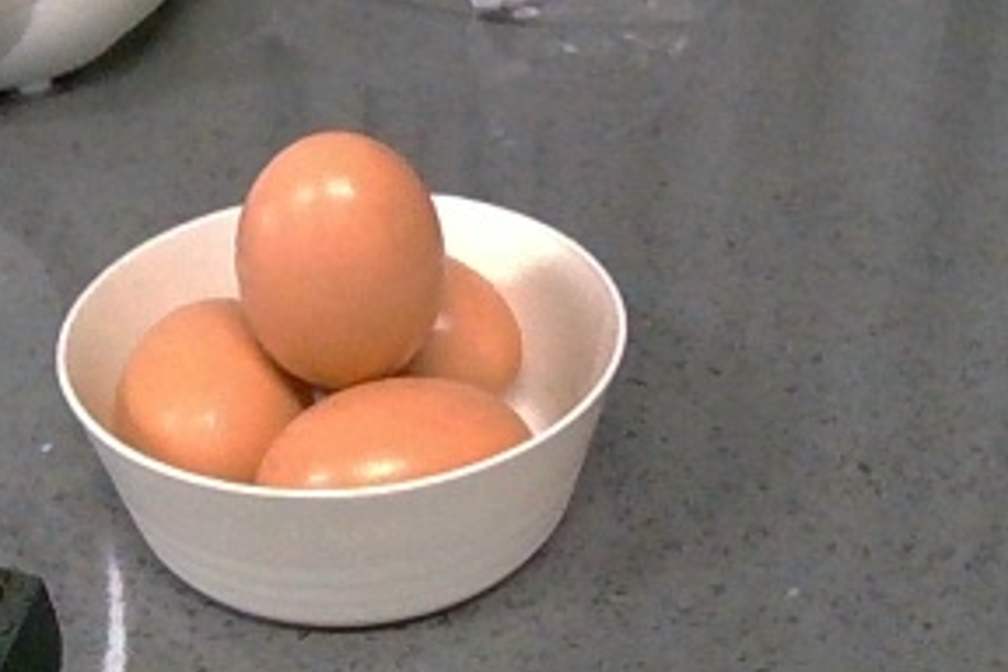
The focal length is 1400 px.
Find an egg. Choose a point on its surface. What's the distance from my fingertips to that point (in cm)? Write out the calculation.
Where the fingertips would meet: pixel (592, 611), depth ≈ 10.0 cm
Egg: pixel (334, 253), depth ≈ 26.9 cm
Forward = object depth - fingertip depth = 26.9 - 10.0 = 16.9 cm
Right of the fingertips ≈ -3.6 cm
Down from the fingertips ≈ -3.1 cm
Distance = √(forward² + right² + down²) = √(16.9² + (-3.6)² + (-3.1)²) = 17.6 cm
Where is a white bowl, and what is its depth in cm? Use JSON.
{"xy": [397, 551], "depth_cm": 25.7}
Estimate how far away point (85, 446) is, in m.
0.34
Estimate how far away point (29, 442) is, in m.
0.34
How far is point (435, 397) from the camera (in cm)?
27.5
